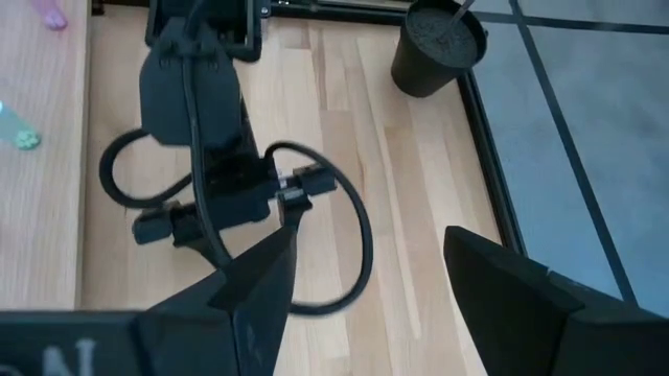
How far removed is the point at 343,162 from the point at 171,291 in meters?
0.26

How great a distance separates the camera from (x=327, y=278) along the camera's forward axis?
1.336ft

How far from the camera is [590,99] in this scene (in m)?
1.97

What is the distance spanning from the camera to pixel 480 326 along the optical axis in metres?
0.08

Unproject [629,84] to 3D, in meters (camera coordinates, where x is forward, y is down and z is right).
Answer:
(2.098, -0.651, 1.863)

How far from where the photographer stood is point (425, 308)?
0.42 metres

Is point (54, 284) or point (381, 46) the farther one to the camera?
point (381, 46)

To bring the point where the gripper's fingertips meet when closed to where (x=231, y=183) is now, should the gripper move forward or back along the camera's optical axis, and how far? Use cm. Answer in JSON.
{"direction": "forward", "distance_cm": 13.8}

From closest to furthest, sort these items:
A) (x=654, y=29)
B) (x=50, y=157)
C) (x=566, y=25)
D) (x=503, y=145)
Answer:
(x=50, y=157), (x=503, y=145), (x=566, y=25), (x=654, y=29)

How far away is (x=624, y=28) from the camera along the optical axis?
2292 mm

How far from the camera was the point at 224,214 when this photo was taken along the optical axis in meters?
0.25

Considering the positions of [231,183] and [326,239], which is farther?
[326,239]

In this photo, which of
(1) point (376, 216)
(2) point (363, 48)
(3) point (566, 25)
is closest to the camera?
(1) point (376, 216)

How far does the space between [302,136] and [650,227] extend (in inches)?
84.83

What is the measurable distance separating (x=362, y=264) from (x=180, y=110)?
0.921 feet

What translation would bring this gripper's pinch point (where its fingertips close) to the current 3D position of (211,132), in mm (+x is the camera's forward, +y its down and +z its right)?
(107, -54, -91)

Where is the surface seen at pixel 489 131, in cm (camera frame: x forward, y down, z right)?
(52.0, -8.7, 23.9)

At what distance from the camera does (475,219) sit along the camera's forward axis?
482mm

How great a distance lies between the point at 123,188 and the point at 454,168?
44.3 centimetres

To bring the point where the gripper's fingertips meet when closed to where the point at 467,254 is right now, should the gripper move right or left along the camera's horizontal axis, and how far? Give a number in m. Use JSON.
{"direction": "right", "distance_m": 0.024}

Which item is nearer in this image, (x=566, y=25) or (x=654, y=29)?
(x=566, y=25)

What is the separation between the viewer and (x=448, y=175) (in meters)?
0.50

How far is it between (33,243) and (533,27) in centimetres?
255.9

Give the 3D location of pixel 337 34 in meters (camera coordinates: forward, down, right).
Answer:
(0.540, -0.246, 0.001)

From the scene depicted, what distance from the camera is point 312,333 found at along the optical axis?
15.06 inches

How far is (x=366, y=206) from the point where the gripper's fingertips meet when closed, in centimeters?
34.3

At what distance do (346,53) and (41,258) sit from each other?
461 millimetres
